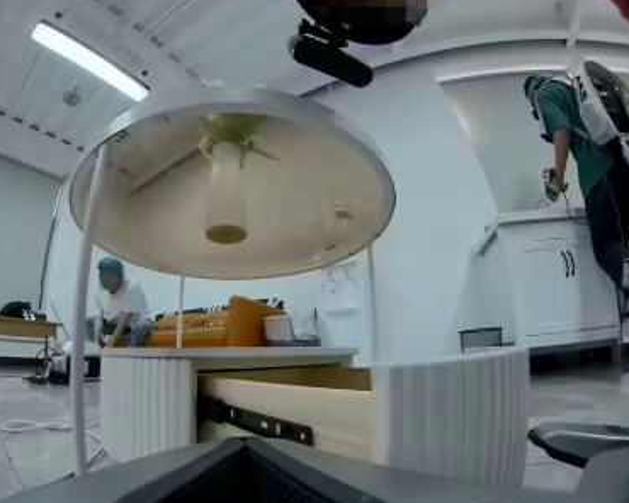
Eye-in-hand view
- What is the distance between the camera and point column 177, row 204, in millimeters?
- 388mm
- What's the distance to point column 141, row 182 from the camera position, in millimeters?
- 310mm
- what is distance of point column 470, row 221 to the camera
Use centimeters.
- 188.0cm
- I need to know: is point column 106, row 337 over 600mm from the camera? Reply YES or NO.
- YES
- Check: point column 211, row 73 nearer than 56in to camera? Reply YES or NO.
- NO
